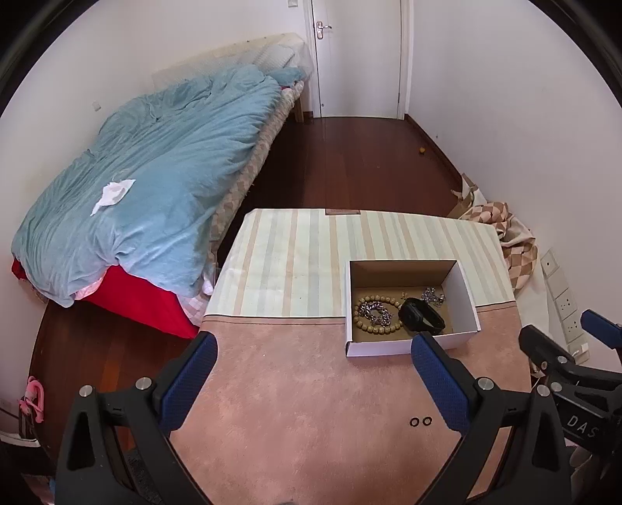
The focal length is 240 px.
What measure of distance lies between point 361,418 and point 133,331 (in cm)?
103.4

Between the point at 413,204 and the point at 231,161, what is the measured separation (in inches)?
39.33

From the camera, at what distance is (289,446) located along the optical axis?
9.57 inches

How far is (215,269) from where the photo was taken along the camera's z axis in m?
0.489

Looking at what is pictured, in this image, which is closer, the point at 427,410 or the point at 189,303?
the point at 427,410

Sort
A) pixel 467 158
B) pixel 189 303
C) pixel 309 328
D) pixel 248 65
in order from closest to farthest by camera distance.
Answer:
pixel 309 328 → pixel 189 303 → pixel 467 158 → pixel 248 65

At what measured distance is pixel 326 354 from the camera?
323 millimetres

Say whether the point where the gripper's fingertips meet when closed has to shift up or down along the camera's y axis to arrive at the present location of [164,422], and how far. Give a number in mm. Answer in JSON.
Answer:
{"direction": "down", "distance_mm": 18}

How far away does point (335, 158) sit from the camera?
4.996 ft

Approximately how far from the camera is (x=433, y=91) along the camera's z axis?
51.55 inches

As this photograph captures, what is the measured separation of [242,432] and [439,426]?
0.272 metres

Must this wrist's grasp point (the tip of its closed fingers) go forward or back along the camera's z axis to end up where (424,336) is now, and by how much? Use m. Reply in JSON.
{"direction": "back", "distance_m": 0.029}

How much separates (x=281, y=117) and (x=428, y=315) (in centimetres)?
114.7

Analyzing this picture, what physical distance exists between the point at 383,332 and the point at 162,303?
0.487 m

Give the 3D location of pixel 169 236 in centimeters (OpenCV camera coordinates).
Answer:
(-25.6, -4.8, 36.9)

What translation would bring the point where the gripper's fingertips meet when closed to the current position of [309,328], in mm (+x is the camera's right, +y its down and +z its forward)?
(-5, 63, 219)

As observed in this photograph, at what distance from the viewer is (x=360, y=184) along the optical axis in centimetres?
131.9

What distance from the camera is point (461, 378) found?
0.225 feet

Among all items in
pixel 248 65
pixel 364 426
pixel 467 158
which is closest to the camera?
pixel 364 426

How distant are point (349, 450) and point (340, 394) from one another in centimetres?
8.2

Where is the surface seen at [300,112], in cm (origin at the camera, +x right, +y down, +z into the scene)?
(-11.3, -145.1, 195.8)

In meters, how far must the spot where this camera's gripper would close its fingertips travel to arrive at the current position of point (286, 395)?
0.218

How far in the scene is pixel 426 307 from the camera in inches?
13.11

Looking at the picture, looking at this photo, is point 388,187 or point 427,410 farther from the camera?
point 388,187

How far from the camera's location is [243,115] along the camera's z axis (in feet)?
2.207

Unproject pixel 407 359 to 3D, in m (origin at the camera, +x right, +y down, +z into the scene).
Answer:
(0.137, 0.139, 0.305)

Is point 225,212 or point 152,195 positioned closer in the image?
point 152,195
